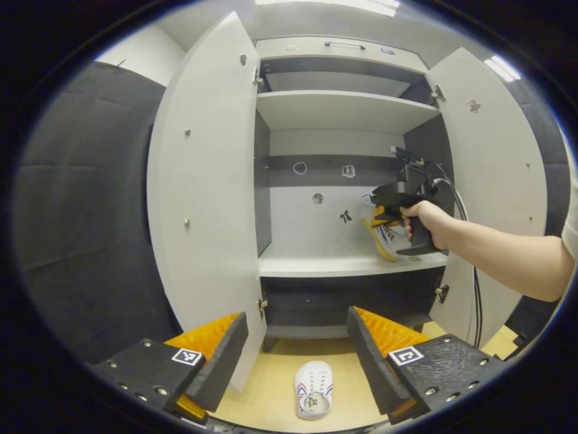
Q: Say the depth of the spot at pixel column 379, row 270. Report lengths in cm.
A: 38.9 cm.
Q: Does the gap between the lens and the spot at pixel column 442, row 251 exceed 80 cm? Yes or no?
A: No
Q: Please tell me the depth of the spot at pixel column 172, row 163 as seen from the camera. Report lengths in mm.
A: Approximately 140 mm.
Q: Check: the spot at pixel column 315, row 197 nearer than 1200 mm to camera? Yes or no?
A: Yes
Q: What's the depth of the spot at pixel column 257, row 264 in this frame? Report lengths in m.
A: Around 0.407 m.
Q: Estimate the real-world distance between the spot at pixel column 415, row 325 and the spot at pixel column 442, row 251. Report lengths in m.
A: Looks like 0.262 m.
